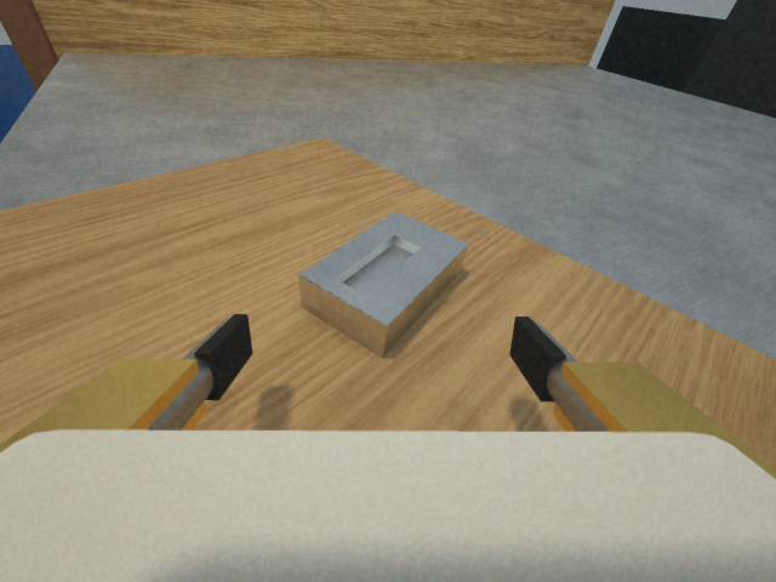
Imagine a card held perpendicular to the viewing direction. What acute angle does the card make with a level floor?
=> approximately 48 degrees
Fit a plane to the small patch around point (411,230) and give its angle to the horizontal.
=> approximately 0 degrees
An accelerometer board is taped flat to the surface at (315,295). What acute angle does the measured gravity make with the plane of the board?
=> approximately 0 degrees
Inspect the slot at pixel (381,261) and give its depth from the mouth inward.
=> approximately 0.6 cm
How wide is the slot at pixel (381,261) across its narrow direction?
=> approximately 1.9 cm
